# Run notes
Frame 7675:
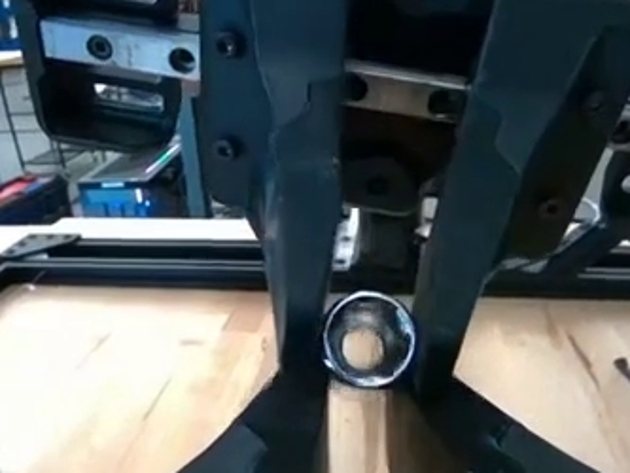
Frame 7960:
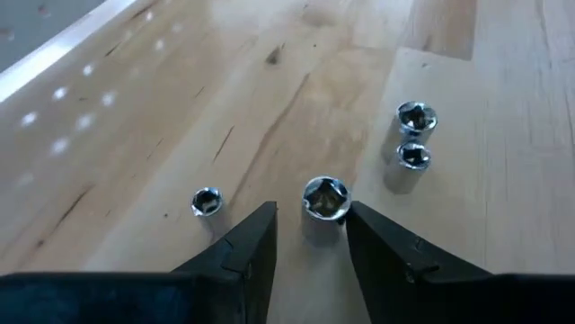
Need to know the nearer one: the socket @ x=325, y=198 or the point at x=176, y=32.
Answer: The socket @ x=325, y=198
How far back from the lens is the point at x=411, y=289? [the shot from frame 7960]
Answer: 0.062 m
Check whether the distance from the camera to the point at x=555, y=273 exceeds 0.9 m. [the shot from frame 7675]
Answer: No
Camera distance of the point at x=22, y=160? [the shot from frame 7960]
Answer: 0.141 m
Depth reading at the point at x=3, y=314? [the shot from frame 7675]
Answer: 0.532 m
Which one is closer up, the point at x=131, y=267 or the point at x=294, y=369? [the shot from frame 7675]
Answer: The point at x=294, y=369
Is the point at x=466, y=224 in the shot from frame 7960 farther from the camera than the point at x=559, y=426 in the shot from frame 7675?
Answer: No
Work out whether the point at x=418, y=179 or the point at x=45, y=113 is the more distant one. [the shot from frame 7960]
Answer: The point at x=45, y=113
